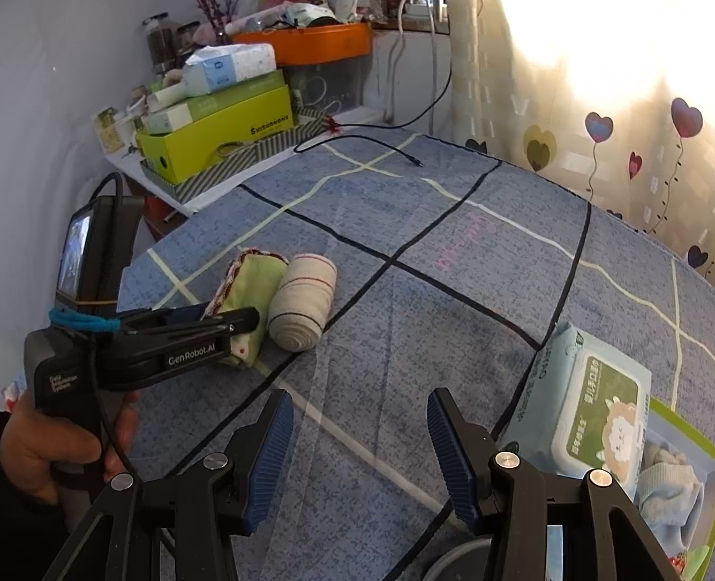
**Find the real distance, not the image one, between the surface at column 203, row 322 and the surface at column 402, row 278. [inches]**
Roughly 7.3 inches.

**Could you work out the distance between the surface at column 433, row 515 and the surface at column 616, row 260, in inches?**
Roughly 14.5 inches.

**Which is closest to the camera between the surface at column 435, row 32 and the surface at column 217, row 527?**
The surface at column 217, row 527.

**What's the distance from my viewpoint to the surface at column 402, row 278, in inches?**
Roughly 12.2 inches.

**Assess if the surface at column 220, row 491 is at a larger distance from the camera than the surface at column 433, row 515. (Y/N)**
N.

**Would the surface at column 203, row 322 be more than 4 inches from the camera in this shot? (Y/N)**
Y.

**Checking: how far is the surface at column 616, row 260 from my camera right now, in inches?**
Roughly 12.7 inches.

